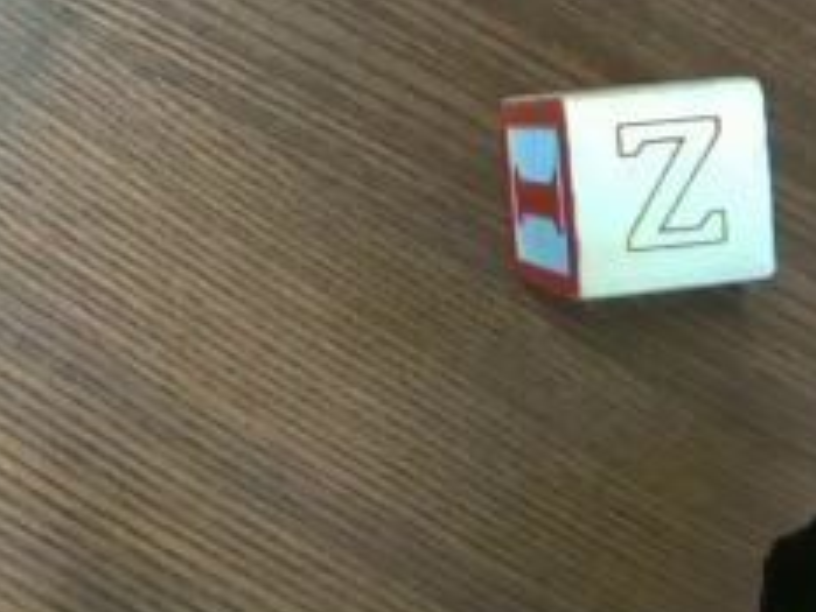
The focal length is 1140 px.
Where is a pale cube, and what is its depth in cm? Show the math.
Pixel: (639, 159)
Endpoints: (513, 201), (767, 179)
Size in pixels = sqrt((767 - 513)^2 + (201 - 179)^2) = 255 px
Real size ≈ 3.7 cm
Distance from the camera = focal length * real size / size in pixels = 1140 * 3.7 / 255 = 16.5 cm
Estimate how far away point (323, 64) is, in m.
0.190
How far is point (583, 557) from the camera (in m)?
0.197
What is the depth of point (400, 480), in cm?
19.3
